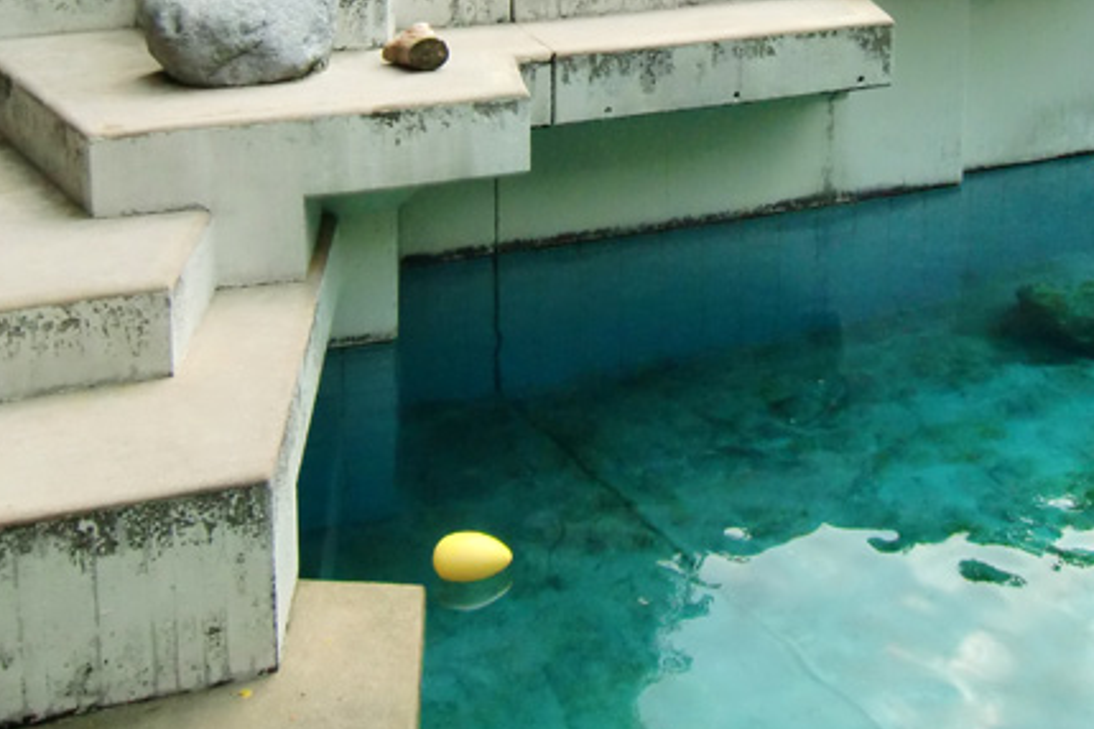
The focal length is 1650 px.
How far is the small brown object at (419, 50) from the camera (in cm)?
532.0
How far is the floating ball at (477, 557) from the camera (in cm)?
447.3
